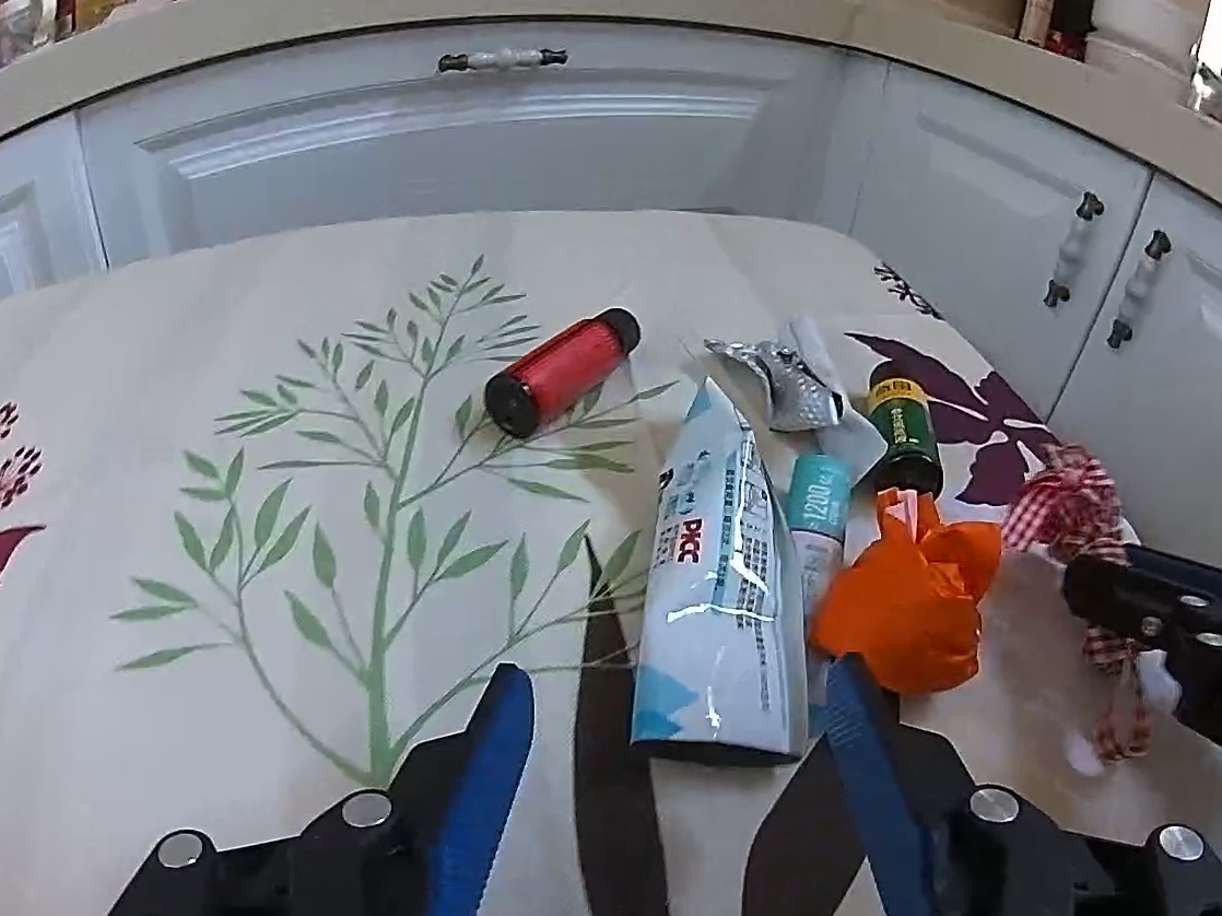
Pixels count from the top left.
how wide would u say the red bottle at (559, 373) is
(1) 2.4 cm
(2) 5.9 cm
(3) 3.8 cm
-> 1
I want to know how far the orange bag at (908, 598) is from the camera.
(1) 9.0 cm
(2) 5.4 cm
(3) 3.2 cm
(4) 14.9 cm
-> 4
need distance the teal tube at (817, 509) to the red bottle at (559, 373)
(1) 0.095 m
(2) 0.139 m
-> 1
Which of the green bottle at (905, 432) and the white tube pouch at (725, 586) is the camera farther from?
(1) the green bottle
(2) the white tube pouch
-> 1
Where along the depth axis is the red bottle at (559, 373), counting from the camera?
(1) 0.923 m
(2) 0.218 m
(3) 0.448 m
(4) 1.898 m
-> 2
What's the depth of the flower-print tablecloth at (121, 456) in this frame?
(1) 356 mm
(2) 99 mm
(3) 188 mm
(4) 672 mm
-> 3
